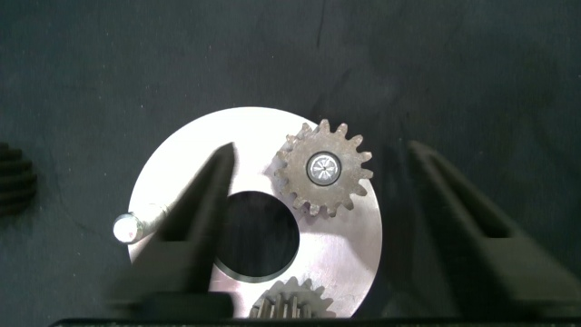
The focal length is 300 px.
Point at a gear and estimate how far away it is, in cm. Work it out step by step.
Pixel: (323, 172)
Edges: (322, 206), (326, 120)
Size in pixels = sqrt((326 - 322)^2 + (206 - 120)^2) = 86 px
True size ≈ 3.4 cm
Distance from the camera = focal length * true size / size in pixels = 300 * 3.4 / 86 = 11.9 cm
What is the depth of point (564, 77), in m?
0.15
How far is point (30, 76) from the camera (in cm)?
16.2
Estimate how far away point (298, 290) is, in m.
0.16
